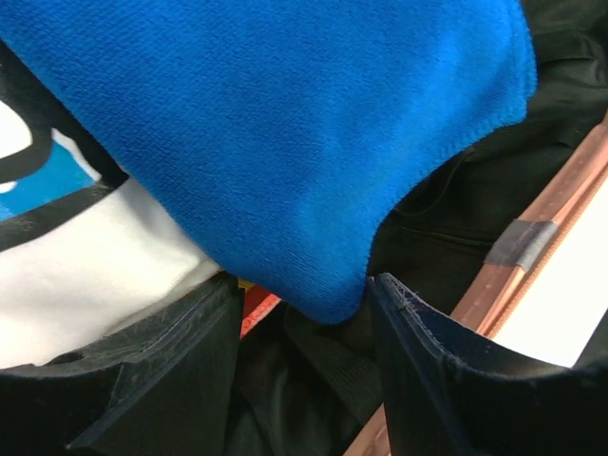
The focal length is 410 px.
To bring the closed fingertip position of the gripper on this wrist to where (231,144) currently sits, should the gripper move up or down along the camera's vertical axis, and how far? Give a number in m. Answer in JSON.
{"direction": "up", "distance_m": 0.042}

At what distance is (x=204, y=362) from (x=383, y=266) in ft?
0.483

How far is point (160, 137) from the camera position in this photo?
4.23 inches

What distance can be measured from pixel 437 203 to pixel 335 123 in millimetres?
138

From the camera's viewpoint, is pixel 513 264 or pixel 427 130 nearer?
pixel 427 130

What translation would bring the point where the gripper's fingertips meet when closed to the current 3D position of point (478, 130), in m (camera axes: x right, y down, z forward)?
(0.069, -0.058, 0.012)

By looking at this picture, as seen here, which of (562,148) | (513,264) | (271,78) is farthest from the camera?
(562,148)

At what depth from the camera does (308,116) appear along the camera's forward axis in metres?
0.124

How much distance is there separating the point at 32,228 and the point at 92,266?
0.053 feet

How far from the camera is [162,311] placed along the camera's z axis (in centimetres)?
10.4

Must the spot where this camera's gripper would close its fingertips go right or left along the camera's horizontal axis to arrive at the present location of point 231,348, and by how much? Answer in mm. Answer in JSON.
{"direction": "left", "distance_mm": 24}

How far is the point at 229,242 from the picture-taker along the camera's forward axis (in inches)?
4.86

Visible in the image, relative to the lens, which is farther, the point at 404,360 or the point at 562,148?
the point at 562,148

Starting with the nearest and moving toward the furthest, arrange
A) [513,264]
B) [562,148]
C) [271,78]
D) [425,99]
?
[271,78], [425,99], [513,264], [562,148]

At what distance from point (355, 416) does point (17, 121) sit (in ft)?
0.508

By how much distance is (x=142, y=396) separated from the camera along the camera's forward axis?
0.071m

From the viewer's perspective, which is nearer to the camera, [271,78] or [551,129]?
[271,78]

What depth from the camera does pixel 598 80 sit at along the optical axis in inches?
9.84

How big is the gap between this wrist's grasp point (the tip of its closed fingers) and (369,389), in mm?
64

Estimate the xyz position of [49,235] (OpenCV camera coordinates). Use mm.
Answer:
(-62, 2, 102)

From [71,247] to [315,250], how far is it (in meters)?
0.070

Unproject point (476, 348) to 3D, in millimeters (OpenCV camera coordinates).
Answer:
(34, 23, 78)

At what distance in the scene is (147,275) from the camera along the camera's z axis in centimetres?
11.5

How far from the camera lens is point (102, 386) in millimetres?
58

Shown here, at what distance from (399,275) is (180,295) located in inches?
5.21

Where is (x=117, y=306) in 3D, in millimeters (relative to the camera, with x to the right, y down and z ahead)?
(-50, 21, 111)

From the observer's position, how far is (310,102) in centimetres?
12.3
